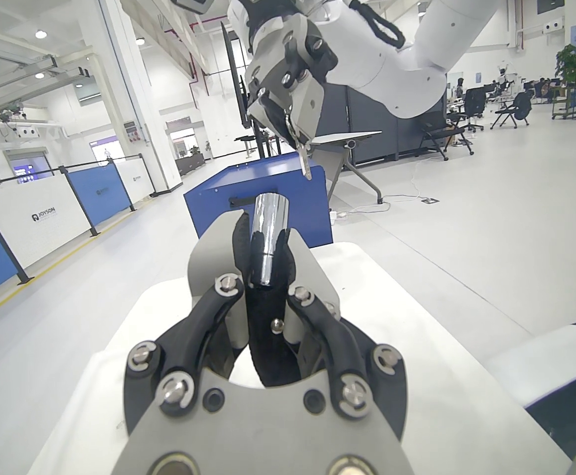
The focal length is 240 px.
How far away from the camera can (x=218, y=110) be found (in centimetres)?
691.0

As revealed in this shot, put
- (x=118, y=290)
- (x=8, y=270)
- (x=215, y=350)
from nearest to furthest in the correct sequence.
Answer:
(x=215, y=350) → (x=118, y=290) → (x=8, y=270)

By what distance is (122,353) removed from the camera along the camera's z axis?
37.3cm

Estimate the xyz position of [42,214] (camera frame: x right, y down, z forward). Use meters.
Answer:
(-3.288, -0.312, 2.750)

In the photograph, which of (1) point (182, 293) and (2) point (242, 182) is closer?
(1) point (182, 293)

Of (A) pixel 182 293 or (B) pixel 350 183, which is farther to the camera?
(B) pixel 350 183

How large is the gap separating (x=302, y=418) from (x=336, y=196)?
3.189 m

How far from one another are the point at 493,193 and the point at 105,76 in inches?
256.28

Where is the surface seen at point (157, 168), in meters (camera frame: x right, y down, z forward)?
(-3.211, -1.716, 5.520)

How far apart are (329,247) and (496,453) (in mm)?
496

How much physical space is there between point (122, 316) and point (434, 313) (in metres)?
1.887

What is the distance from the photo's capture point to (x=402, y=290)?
1.494 feet

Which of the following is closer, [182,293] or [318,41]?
[318,41]

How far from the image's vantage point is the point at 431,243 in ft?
5.756

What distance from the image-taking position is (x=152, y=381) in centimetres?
6.1

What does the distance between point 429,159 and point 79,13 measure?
667.6 cm

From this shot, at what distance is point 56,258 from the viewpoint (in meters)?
2.920

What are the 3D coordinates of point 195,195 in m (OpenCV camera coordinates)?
(-0.267, -0.122, 0.665)

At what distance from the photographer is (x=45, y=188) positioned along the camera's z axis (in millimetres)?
2843

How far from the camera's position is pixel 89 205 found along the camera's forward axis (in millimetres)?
3656

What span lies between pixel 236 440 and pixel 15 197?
4072 mm

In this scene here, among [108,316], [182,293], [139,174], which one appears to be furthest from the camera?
[139,174]

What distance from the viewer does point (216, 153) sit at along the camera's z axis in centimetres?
720.5
